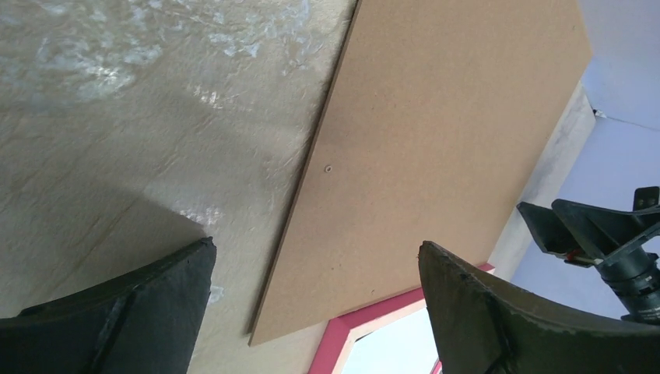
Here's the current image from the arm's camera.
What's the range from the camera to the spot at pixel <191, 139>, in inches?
around 4.9 inches
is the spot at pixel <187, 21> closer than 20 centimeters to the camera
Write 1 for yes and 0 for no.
1
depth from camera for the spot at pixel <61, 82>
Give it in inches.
around 3.6 inches
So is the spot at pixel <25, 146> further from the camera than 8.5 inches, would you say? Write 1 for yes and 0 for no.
0
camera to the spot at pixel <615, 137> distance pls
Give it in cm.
around 69.1 centimeters
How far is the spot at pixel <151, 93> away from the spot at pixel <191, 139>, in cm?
around 2.1 centimeters
